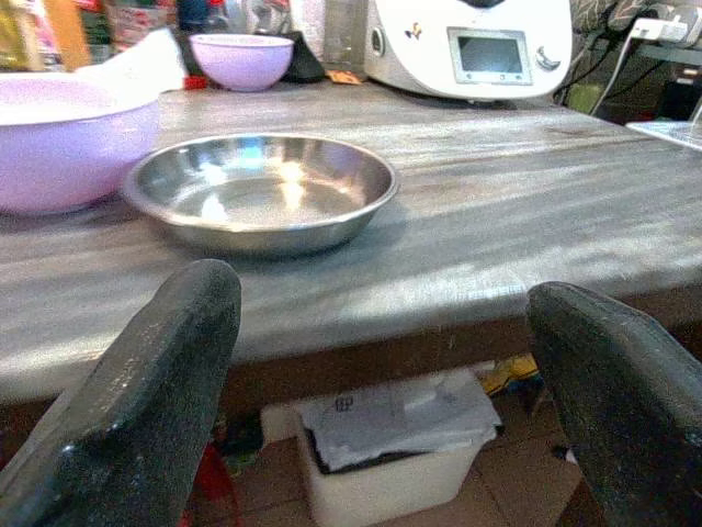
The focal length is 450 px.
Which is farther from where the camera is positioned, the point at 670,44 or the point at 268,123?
the point at 670,44

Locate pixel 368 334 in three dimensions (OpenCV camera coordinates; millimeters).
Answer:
(7, 34, 216)

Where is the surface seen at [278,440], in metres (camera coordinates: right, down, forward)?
(-0.161, 0.382, 0.958)

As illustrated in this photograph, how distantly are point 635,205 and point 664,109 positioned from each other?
0.541 m

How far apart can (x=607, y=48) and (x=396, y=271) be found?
80.8cm

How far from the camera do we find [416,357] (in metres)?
0.234

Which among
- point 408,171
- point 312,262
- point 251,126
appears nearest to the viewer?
point 312,262

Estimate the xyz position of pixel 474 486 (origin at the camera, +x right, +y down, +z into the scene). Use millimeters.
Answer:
(247, 455, 903)

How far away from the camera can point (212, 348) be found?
0.274ft

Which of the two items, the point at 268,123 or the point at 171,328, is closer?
the point at 171,328

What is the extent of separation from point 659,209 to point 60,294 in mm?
400

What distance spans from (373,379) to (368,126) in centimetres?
33.6

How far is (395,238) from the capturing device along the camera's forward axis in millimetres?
271

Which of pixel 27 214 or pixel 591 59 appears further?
pixel 591 59

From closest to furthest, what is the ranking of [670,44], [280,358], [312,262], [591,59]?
[280,358] → [312,262] → [670,44] → [591,59]

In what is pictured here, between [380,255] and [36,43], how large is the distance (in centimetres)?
52.7

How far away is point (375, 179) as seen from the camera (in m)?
0.300

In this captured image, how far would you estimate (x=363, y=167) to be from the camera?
31.1cm

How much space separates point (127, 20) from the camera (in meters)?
0.565

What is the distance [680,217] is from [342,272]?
0.881ft

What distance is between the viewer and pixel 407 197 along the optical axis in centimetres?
32.6

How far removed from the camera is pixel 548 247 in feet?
0.904

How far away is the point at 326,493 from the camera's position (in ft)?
2.378
